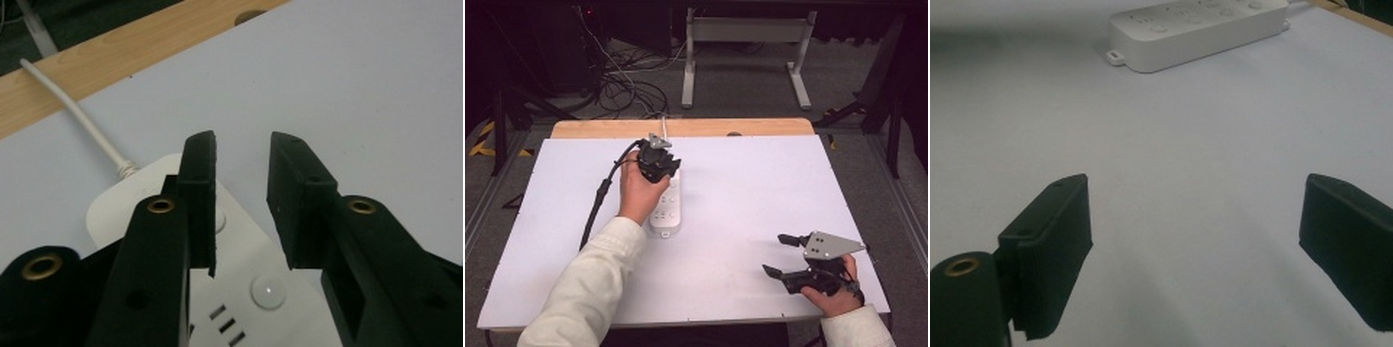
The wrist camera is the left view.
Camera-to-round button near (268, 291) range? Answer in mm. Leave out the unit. 135
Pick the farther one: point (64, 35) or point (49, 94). point (64, 35)
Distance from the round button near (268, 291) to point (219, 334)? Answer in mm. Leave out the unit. 27
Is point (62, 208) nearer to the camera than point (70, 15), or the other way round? point (62, 208)
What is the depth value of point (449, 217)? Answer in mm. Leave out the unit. 189
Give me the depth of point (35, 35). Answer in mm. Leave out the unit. 1309
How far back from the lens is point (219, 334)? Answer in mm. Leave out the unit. 126
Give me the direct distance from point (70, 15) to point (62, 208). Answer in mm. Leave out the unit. 1559
